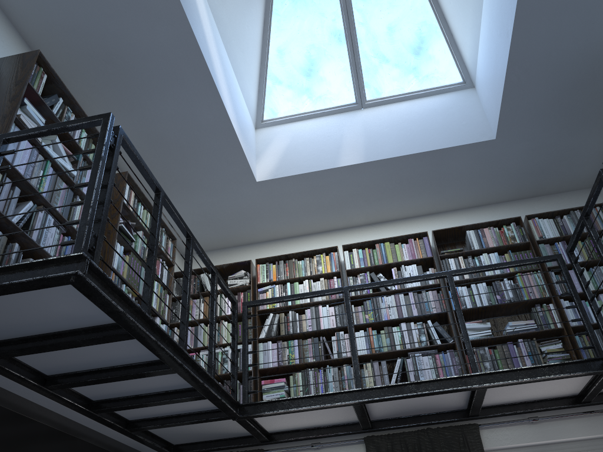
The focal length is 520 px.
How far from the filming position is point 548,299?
457 centimetres

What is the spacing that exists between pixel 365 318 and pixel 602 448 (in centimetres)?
213

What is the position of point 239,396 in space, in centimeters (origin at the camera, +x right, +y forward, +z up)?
(-55, 459, -168)

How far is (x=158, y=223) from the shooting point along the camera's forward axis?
2.94 m

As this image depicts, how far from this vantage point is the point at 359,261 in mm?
5146

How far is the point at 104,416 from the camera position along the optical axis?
3664mm

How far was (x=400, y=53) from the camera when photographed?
5.03m

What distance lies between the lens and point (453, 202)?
5.44 m

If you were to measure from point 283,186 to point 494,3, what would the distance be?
7.85 ft

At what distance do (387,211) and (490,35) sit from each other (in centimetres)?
200

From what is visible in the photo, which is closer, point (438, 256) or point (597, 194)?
point (597, 194)

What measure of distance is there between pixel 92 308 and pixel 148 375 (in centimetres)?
77

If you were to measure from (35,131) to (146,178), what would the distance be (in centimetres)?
61

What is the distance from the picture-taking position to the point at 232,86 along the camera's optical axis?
4586 millimetres

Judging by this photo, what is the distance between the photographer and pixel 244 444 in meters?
4.55

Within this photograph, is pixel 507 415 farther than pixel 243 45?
No

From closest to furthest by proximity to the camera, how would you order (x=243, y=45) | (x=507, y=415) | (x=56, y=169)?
(x=56, y=169) < (x=507, y=415) < (x=243, y=45)

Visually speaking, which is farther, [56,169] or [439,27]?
[439,27]

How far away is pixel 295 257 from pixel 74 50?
281 cm

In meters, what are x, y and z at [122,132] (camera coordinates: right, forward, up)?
(-0.92, 2.69, 0.38)

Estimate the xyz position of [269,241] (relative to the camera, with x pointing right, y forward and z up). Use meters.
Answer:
(-0.36, 5.80, -0.40)

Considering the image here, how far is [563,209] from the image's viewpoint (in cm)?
501

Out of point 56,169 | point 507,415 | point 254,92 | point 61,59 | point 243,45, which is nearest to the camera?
point 56,169
